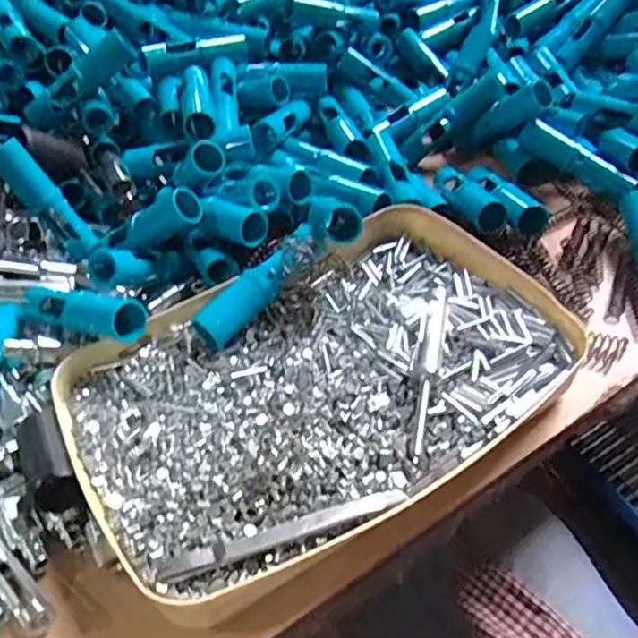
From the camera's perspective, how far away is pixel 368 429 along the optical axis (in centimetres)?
37.8

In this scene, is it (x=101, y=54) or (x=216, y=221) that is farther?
(x=101, y=54)

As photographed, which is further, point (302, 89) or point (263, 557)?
point (302, 89)

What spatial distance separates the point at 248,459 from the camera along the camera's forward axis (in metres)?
0.362

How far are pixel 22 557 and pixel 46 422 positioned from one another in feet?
0.276

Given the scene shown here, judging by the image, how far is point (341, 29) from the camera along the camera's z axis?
71.8 centimetres

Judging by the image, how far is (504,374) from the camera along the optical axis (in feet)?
1.311

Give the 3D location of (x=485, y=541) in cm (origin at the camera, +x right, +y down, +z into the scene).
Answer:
(15.3, 20.4, 54.6)

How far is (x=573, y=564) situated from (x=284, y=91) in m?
0.531

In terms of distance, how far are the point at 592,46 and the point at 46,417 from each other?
73.2 centimetres

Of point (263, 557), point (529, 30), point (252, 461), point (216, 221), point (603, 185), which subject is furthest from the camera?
point (529, 30)

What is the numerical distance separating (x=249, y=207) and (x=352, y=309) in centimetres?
11.5

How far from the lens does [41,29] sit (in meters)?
0.626

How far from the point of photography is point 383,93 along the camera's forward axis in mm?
712

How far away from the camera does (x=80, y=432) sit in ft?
1.288

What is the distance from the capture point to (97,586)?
0.360 meters

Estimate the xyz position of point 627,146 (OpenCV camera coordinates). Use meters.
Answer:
(0.301, -0.168, 0.580)

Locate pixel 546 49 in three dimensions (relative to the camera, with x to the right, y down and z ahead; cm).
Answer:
(27.5, -32.6, 72.0)

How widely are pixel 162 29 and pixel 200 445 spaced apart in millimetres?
529

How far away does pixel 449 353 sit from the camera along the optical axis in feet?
1.372

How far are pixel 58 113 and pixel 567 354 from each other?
1.673 feet

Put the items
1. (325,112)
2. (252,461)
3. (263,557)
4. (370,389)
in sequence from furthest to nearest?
(325,112) > (370,389) > (252,461) > (263,557)

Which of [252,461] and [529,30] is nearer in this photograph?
[252,461]
